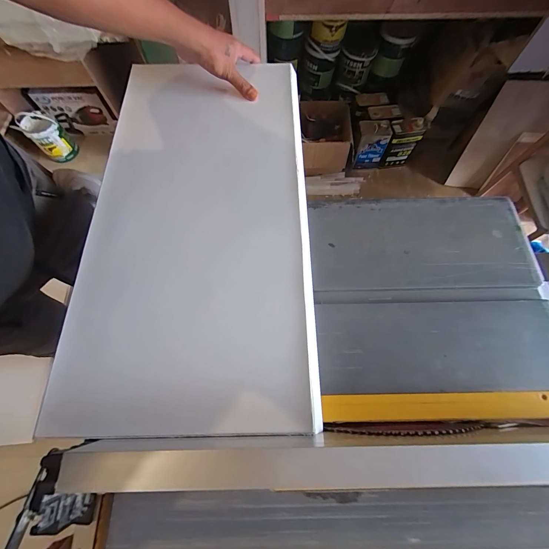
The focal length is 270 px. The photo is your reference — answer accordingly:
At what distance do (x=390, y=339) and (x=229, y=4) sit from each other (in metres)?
1.269

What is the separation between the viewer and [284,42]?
45.38 inches

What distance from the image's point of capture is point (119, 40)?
104.4cm

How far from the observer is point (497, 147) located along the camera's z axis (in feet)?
3.900

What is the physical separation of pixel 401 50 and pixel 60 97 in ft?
5.646

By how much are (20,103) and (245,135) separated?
1808mm

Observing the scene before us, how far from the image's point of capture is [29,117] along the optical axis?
1.379 metres

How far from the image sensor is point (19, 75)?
121.8 centimetres

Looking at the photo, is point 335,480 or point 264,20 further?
point 264,20

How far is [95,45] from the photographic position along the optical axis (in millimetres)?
1069

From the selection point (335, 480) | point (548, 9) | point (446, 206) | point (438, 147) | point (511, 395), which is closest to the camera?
point (335, 480)

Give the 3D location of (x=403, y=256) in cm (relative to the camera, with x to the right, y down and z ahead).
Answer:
(18.8, -2.6, 39.0)

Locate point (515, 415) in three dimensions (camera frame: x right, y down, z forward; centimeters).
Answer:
(28.4, 16.6, 31.4)

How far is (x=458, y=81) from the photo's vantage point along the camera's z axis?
3.586 ft

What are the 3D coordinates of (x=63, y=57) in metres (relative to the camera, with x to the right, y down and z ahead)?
(-0.817, -0.842, 1.035)

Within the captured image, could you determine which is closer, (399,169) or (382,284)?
(382,284)

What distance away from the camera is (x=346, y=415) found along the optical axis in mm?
317

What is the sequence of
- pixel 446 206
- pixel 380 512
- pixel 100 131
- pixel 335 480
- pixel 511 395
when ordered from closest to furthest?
1. pixel 335 480
2. pixel 380 512
3. pixel 511 395
4. pixel 446 206
5. pixel 100 131

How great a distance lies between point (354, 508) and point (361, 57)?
1522 millimetres

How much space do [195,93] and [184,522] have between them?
0.632 m

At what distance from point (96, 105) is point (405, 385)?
191.8cm

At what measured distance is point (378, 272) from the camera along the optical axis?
15.12 inches

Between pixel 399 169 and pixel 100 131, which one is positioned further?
pixel 100 131
